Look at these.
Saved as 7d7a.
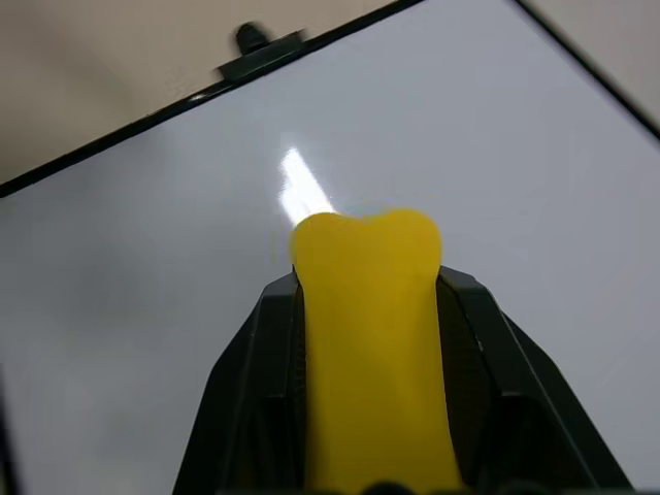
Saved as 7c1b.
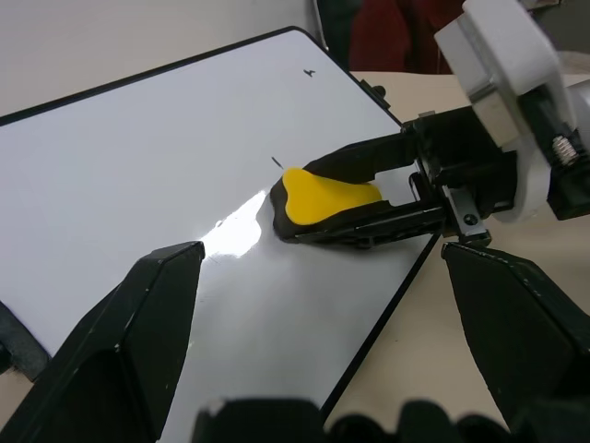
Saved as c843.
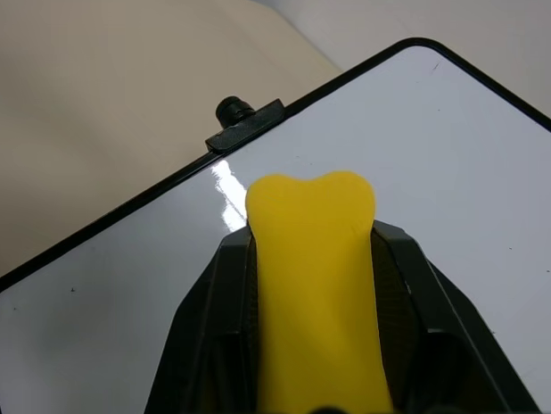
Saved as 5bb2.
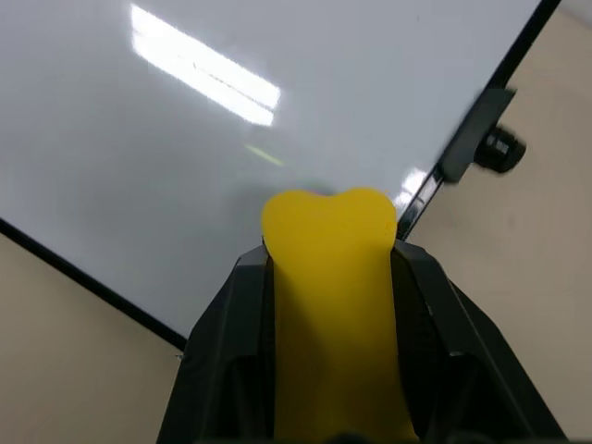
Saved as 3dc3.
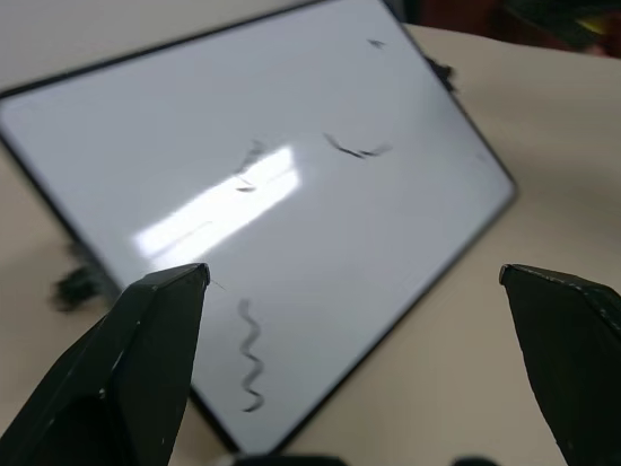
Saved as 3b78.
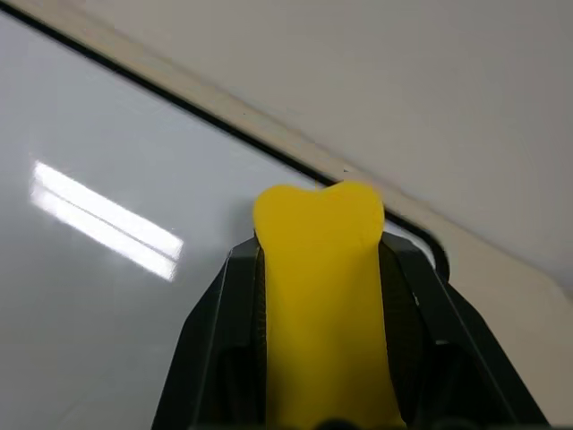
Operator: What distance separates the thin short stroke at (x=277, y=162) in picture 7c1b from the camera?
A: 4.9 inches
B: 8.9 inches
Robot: B
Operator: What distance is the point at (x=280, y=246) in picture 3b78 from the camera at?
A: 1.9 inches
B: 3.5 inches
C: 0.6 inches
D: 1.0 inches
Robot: B
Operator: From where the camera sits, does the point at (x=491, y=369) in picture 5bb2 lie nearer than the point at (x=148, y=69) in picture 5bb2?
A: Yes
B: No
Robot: A
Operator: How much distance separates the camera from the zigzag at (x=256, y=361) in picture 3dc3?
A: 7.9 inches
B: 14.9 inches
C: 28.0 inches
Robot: A
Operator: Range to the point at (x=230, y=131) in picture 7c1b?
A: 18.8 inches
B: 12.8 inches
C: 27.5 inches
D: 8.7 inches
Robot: D
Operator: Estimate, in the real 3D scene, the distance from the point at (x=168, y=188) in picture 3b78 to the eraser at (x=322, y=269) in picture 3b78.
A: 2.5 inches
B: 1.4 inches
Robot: A
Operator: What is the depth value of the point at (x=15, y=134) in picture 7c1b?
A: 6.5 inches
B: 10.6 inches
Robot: A
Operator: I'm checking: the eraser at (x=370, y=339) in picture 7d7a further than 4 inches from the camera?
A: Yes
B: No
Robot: B
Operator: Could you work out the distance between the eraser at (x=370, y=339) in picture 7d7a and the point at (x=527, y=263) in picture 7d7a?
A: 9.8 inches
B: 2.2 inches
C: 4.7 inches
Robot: B
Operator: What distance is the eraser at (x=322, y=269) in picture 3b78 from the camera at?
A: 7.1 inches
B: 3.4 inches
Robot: B
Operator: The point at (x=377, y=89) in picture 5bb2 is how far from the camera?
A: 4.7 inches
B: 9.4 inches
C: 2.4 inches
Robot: A
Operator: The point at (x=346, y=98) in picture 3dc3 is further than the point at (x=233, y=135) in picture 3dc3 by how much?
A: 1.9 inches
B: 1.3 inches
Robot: A
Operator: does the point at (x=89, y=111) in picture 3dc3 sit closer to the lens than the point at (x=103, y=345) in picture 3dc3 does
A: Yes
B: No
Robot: B
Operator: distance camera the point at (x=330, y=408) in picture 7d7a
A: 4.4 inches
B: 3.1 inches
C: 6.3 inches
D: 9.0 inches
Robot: B
